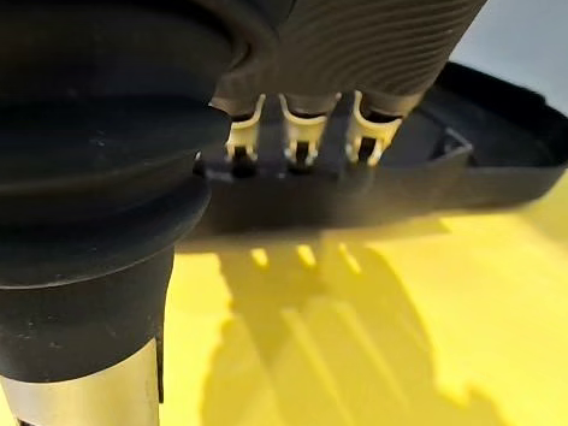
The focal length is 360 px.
Of the surface at (48, 177) and the surface at (426, 69), the camera is closer to the surface at (48, 177).
The surface at (416, 6) appears at a camera distance of 70 millimetres.
The surface at (16, 131) lies at roughly 42 millimetres from the camera.
The z-distance from the camera to the surface at (55, 345) is 57 millimetres.
The distance between the camera and the surface at (453, 397) comes out to 152 millimetres.
